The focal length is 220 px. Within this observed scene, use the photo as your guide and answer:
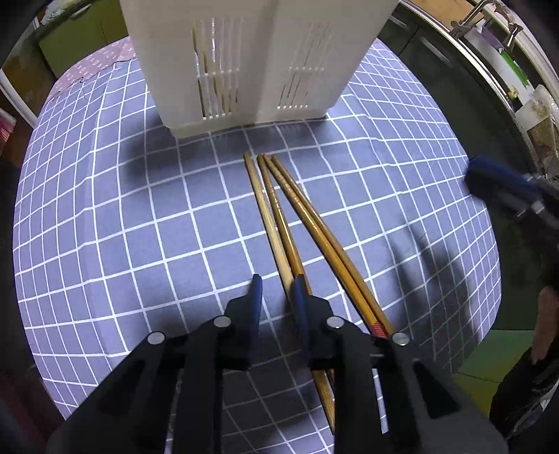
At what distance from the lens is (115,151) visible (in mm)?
132

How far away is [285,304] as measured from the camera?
132 millimetres

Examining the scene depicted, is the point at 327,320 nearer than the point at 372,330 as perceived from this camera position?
Yes

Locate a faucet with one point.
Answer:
(466,22)

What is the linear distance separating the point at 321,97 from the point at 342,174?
0.206ft

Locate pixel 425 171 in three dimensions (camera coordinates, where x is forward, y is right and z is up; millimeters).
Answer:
(182, 156, 60)

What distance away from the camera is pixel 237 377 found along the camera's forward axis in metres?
0.115

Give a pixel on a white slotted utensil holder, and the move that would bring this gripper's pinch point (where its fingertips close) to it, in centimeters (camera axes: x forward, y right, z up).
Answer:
(244, 63), offset (-3.9, -1.7, 12.6)

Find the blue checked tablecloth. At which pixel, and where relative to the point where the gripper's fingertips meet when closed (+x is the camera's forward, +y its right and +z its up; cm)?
(122,209), offset (-0.5, -11.1, 4.9)

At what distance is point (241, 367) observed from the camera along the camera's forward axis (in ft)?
0.215

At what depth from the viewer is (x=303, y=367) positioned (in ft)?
0.405

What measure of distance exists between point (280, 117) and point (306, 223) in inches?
3.40

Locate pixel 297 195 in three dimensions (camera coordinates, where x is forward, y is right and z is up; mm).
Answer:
(147, 14, 24)

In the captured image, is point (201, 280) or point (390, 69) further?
point (390, 69)

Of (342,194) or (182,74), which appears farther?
(342,194)

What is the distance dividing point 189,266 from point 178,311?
0.030m

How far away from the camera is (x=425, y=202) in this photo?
6.76 inches

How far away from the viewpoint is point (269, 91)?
0.120 metres

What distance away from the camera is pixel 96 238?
0.117 m

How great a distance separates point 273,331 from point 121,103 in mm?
242
